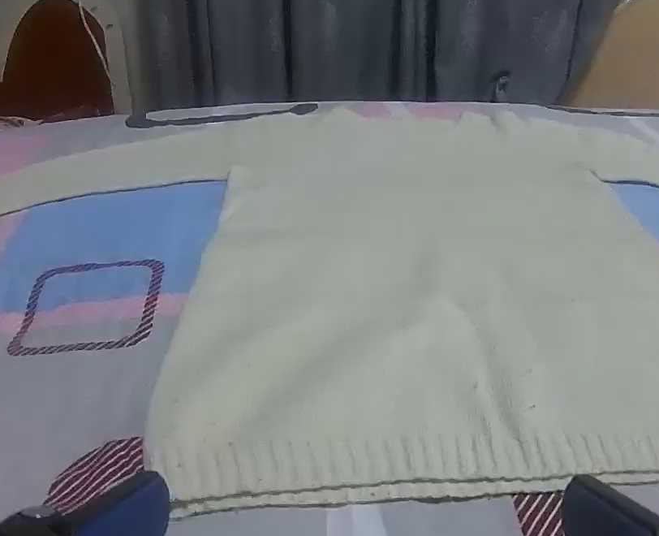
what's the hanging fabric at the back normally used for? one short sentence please it's a curtain, normally used to cover a window and block out light.
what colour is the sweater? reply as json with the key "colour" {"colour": "cream"}
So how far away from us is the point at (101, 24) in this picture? Maybe 1420 mm.
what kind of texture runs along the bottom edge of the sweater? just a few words vertical knitted ribbing
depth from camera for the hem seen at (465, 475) 268 mm from the camera.
